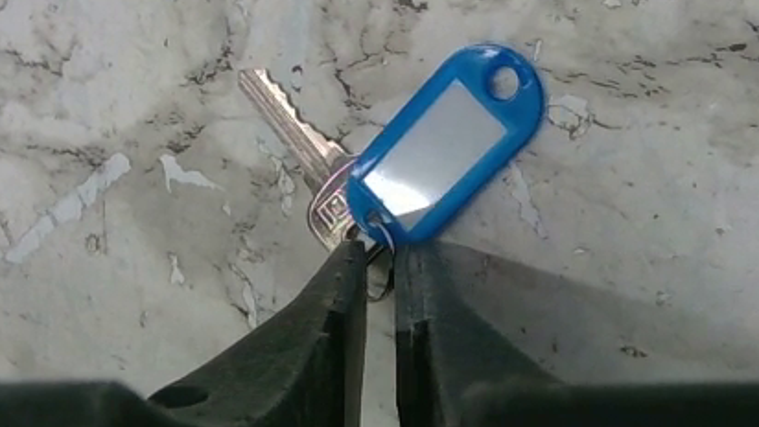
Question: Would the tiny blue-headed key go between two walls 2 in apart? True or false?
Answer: True.

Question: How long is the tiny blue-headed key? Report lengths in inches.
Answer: 1.9 in.

